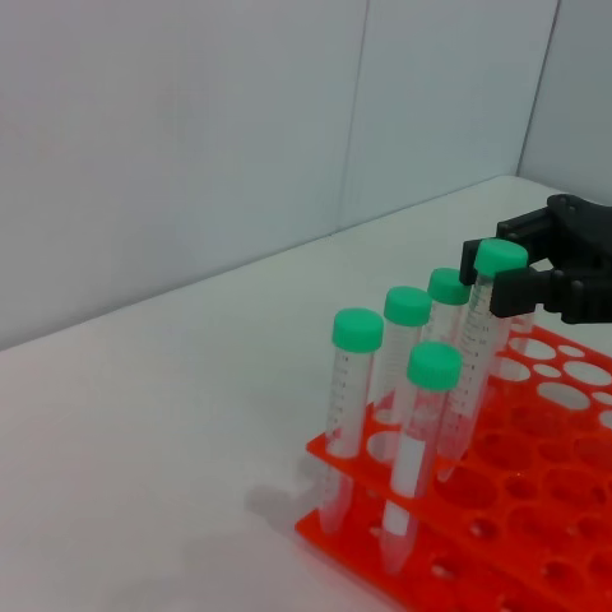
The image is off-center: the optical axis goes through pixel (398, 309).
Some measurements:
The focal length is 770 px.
[request] The camera defines the axes x right, y down, z forward. What's the position of the test tube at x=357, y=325 relative to it in cm?
[reply] (-1.6, 0.7, 30.7)
